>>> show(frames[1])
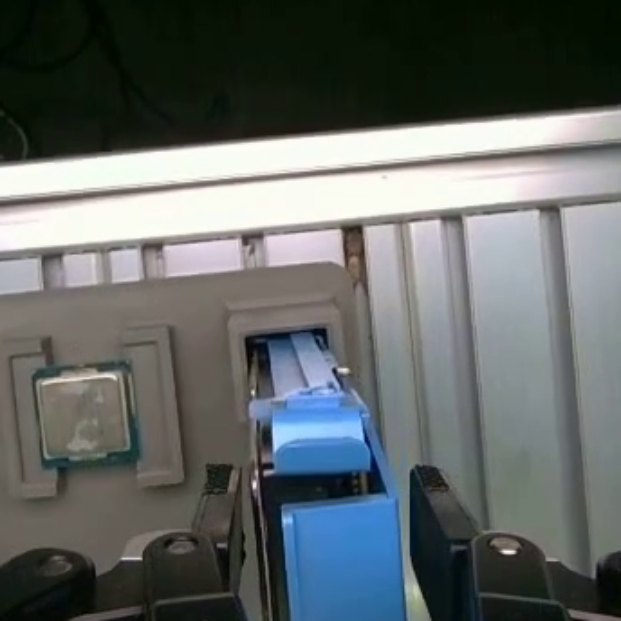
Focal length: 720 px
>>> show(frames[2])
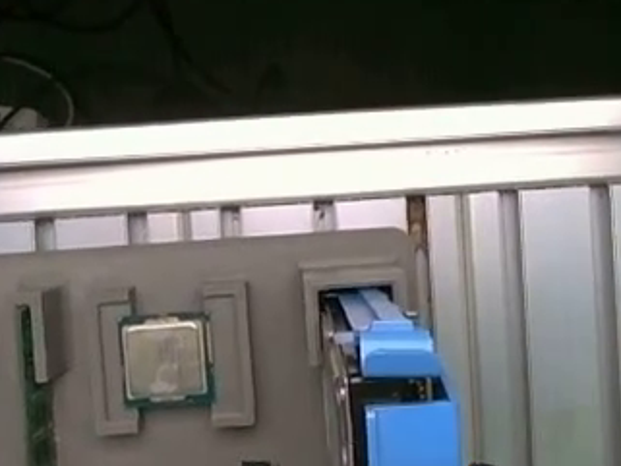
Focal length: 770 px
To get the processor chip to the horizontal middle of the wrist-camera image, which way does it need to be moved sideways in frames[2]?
right
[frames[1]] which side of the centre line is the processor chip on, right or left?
left
